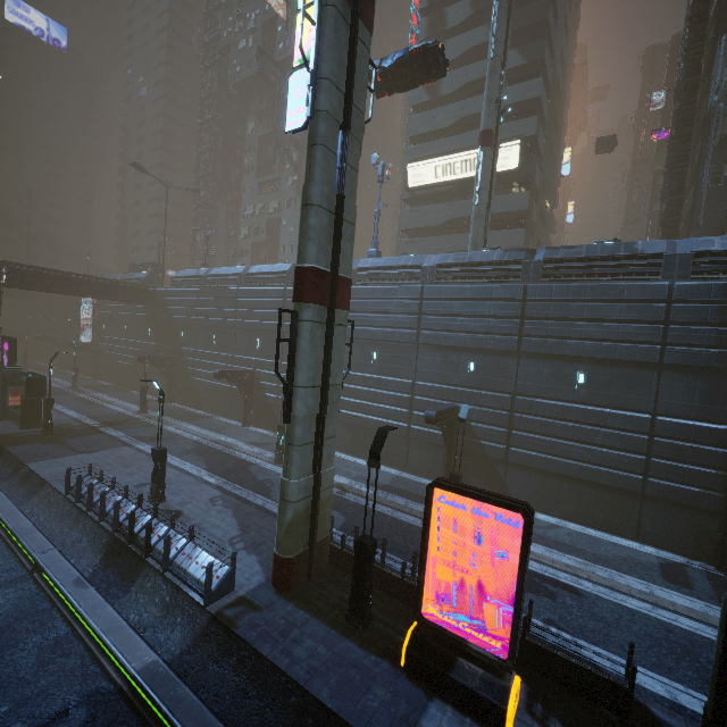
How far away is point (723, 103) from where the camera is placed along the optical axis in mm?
22875

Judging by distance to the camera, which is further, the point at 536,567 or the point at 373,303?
the point at 373,303

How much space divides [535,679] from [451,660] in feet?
8.62

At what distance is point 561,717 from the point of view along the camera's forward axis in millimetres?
8289

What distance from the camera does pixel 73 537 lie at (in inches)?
575

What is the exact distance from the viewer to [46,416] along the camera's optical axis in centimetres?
2420

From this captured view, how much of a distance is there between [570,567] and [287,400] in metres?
12.9

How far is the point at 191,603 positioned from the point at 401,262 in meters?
20.6

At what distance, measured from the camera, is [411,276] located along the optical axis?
23.5 m

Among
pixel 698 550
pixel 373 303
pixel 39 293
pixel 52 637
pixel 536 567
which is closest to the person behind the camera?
pixel 52 637

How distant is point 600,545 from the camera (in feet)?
53.2

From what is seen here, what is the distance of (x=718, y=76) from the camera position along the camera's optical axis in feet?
75.2

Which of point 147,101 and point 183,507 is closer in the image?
point 183,507

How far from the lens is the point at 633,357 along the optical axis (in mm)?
16781

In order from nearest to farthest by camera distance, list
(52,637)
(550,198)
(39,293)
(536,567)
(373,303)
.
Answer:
1. (52,637)
2. (536,567)
3. (373,303)
4. (550,198)
5. (39,293)

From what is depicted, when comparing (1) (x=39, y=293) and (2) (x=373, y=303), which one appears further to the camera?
(1) (x=39, y=293)

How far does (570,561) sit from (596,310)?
37.2 ft

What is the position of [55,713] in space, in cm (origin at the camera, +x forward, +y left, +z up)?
(844, 716, -813)

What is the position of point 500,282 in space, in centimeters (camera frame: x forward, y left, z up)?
(2083, -784, 465)

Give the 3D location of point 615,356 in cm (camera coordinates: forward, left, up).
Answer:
(1716, -1188, 35)

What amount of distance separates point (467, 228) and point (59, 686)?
36805 millimetres

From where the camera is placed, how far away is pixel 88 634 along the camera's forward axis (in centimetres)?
1040

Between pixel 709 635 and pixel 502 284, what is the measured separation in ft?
51.8
